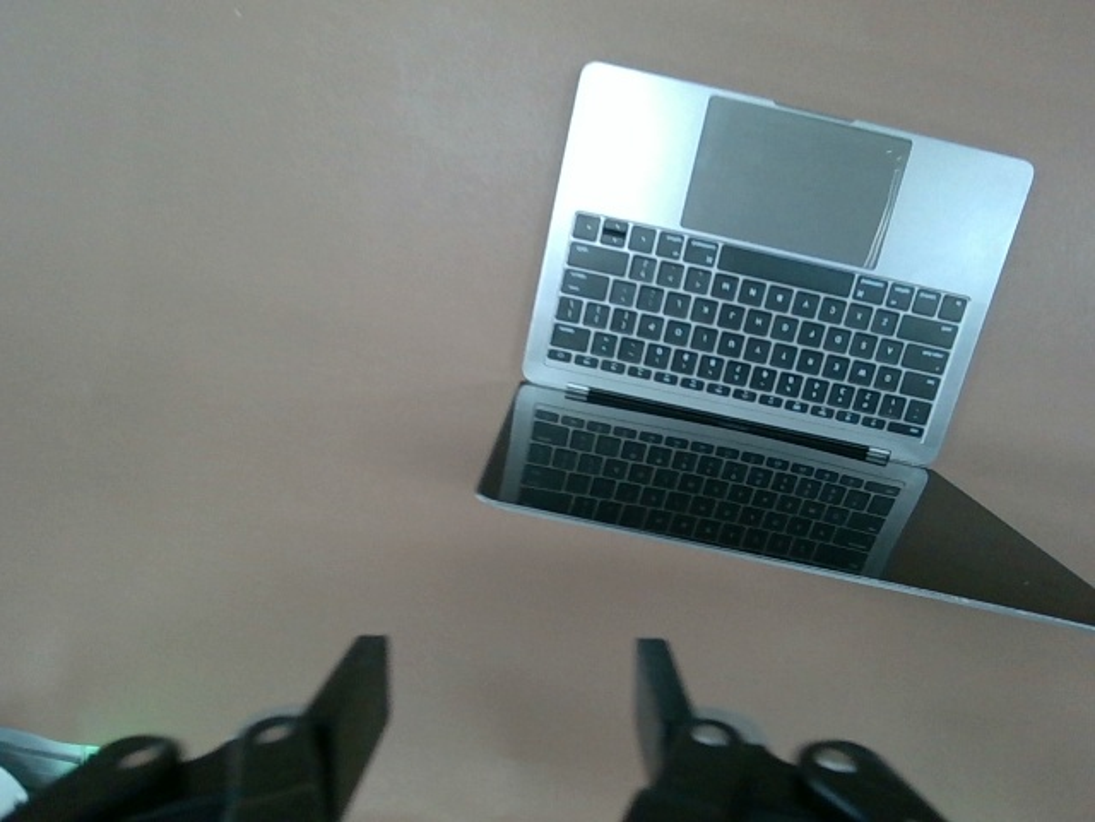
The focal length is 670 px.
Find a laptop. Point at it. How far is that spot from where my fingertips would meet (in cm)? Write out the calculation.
Where the fingertips would meet: at (511, 669), depth ≈ 16.4 cm
Laptop: at (770, 269), depth ≈ 44.4 cm
Ahead = object depth - fingertip depth = 44.4 - 16.4 = 28.0 cm
Right of the fingertips ≈ 15.7 cm
Down from the fingertips ≈ -16.2 cm
Straight-line distance = √(ahead² + right² + down²) = √(28.0² + 15.7² + (-16.2)²) = 36.0 cm
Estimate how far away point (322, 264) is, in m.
0.455
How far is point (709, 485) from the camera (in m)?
0.345
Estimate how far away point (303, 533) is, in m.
0.497
